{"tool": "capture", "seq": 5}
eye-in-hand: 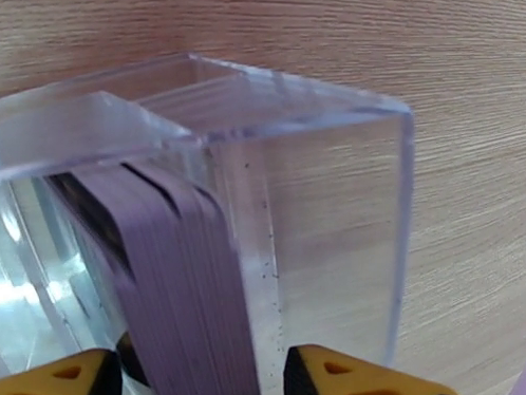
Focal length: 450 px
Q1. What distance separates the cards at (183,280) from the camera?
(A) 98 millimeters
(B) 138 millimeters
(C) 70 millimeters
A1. C

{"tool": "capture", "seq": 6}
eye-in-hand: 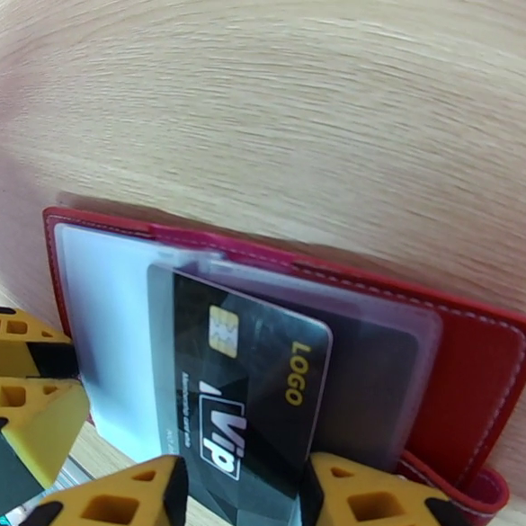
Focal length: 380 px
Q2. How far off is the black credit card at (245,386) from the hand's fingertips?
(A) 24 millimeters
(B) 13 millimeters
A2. A

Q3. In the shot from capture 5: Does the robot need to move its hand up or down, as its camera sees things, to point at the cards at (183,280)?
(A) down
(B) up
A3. B

